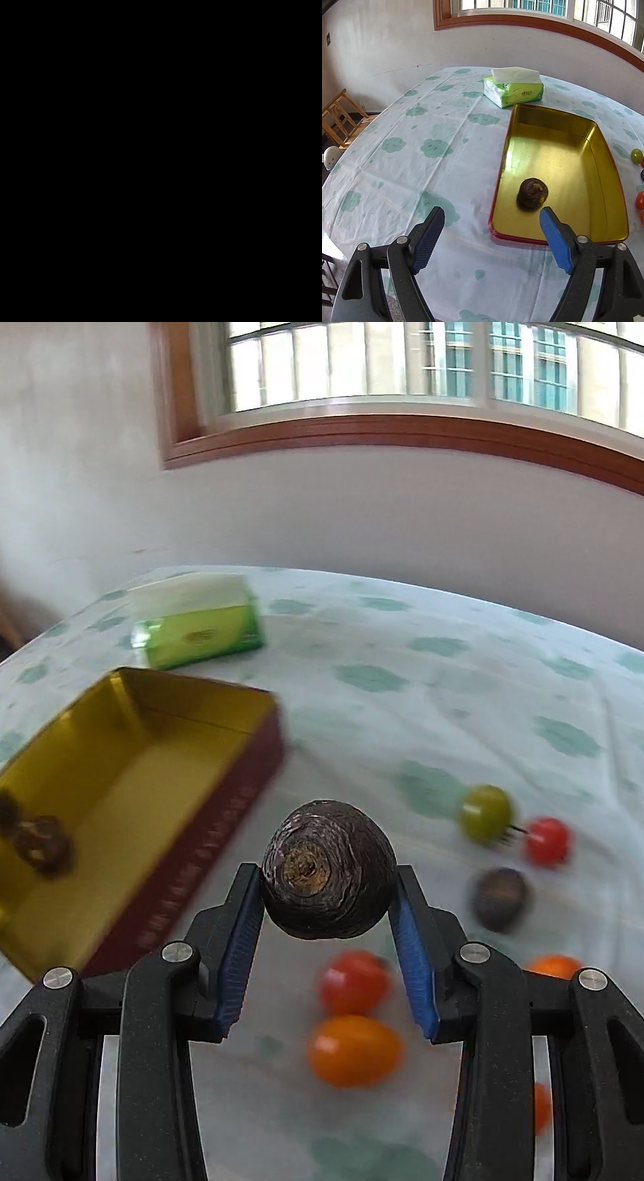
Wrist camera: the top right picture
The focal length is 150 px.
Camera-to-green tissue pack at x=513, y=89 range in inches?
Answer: about 12.6 in
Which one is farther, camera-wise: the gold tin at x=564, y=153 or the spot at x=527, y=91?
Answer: the spot at x=527, y=91
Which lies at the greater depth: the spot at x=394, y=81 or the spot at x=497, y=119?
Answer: the spot at x=394, y=81
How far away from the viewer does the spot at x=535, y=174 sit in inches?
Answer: about 8.8 in
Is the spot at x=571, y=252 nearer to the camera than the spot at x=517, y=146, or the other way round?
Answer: the spot at x=571, y=252
